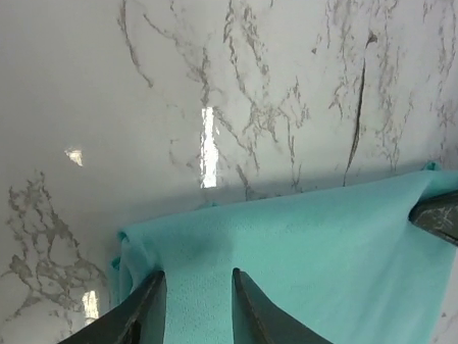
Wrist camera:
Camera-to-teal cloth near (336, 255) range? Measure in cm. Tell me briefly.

It's roughly 20.4 centimeters from the lens.

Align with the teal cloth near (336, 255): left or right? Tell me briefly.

For the teal cloth near (336, 255), it's right.

